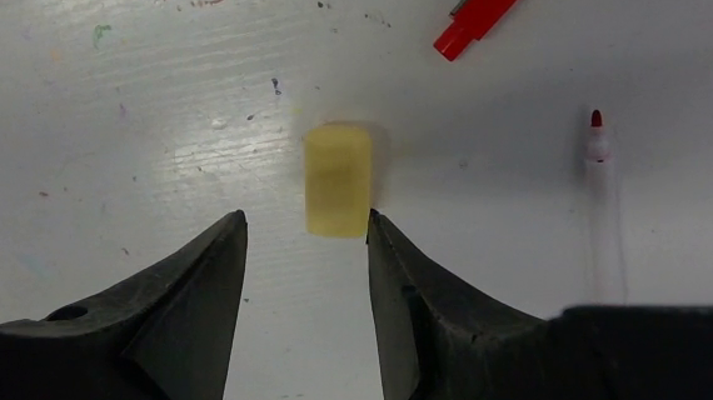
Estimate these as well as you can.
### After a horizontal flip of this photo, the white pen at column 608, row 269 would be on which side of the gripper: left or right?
left

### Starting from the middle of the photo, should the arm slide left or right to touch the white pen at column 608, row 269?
right

